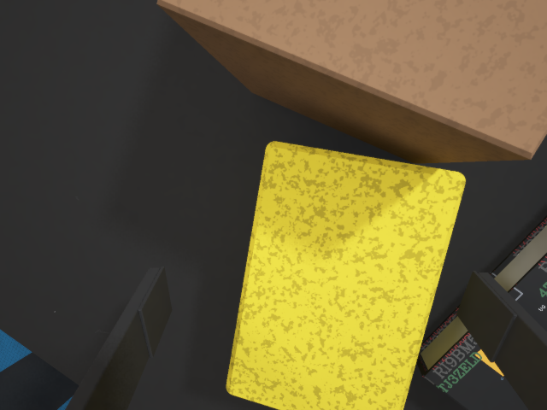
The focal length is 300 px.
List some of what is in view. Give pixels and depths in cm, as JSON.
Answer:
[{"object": "sponge", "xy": [339, 278], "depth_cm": 9.8}]

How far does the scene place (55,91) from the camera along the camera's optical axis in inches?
5.98

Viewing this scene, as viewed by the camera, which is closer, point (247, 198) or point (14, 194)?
point (247, 198)

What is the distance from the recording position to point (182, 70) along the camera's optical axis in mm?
138

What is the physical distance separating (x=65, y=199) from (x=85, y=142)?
33 mm

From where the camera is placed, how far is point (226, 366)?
153mm

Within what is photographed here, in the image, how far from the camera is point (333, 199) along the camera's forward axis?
95 mm

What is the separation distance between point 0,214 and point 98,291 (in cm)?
7.1

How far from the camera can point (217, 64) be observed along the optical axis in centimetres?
13.5

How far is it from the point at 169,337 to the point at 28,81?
14.9 cm

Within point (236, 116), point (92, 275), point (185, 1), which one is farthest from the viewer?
point (92, 275)

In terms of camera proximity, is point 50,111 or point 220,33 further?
point 50,111

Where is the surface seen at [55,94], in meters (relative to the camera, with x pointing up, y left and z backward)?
(0.056, 0.110, -0.152)

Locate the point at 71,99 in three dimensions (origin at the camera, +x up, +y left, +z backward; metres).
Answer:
(0.052, 0.101, -0.151)

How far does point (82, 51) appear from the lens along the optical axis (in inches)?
5.76

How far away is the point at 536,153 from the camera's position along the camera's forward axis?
0.12 meters

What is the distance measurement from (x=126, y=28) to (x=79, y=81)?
0.04 metres

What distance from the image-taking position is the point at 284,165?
97 mm
